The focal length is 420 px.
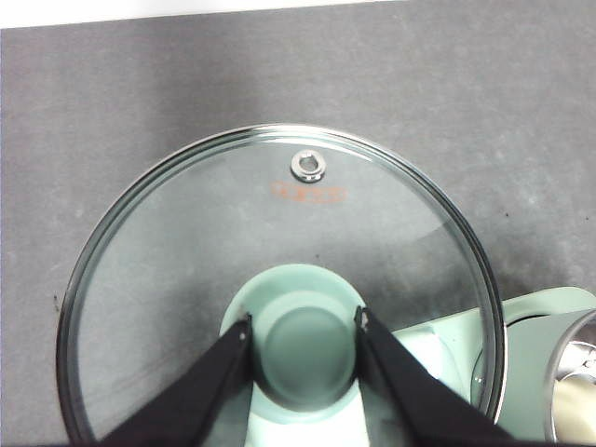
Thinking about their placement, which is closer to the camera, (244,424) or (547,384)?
(244,424)

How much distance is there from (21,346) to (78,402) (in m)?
0.27

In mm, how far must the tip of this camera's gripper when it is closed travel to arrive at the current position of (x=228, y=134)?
74

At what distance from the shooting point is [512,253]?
45.9 cm

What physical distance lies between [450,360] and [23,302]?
1.167 ft

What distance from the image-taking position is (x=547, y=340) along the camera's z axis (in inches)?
12.17

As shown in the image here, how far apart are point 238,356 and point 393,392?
0.116ft

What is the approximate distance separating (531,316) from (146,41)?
1.554 feet

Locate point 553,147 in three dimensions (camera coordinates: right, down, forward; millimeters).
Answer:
(297, -91, 507)

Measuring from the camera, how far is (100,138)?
408 mm

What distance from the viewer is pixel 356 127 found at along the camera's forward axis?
0.47m

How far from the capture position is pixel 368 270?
0.42 metres

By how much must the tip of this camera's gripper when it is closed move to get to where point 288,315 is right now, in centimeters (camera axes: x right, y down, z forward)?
(-0.5, -0.6, -1.6)

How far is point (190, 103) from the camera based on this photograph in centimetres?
43.6

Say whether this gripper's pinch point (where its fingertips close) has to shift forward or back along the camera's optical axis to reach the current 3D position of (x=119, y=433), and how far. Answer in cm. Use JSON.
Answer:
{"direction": "back", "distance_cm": 5.4}

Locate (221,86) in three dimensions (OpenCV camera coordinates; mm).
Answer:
(-89, -146, 448)

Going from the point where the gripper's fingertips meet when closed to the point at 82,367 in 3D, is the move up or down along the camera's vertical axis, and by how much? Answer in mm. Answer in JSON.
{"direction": "down", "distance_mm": 19}

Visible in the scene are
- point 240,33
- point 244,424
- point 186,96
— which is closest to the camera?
point 244,424

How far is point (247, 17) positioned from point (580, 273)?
468 millimetres

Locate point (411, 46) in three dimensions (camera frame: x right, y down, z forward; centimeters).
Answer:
(12.8, -21.5, 51.2)

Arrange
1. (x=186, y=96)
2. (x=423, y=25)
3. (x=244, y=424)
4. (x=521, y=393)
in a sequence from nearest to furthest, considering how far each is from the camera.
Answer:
1. (x=244, y=424)
2. (x=521, y=393)
3. (x=186, y=96)
4. (x=423, y=25)

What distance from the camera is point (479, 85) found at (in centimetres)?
51.4

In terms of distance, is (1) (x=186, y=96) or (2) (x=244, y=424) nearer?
(2) (x=244, y=424)

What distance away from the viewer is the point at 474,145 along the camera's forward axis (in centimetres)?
48.7

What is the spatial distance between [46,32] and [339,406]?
1.579 feet

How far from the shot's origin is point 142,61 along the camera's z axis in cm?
43.8

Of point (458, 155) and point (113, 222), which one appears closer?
point (113, 222)
